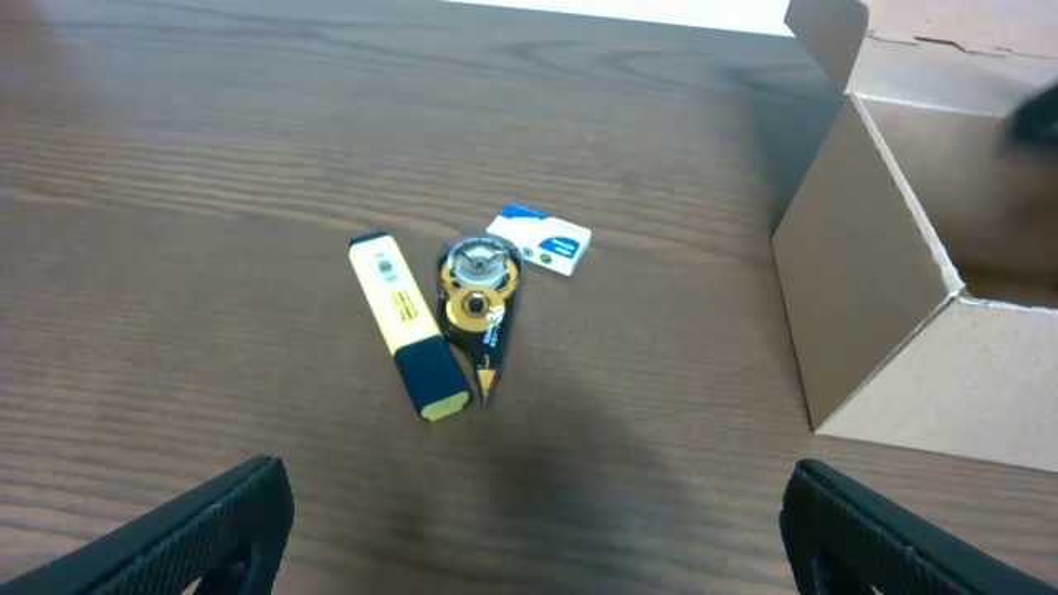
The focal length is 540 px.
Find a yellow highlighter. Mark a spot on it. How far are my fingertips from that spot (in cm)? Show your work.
Where the fingertips would meet: pixel (527, 488), depth: about 9.5 cm
Yellow highlighter: pixel (438, 390), depth: about 23.3 cm
Ahead = object depth - fingertip depth = 23.3 - 9.5 = 13.8 cm
Right of the fingertips: about -4.0 cm
Down from the fingertips: about 0.6 cm
Distance = sqrt(ahead^2 + right^2 + down^2) = sqrt(13.8^2 + (-4.0)^2 + 0.6^2) = 14.4 cm
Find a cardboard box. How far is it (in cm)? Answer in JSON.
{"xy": [916, 238], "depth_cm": 19.4}
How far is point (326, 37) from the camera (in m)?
0.475
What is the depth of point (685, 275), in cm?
31.1
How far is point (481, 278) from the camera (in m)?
0.279
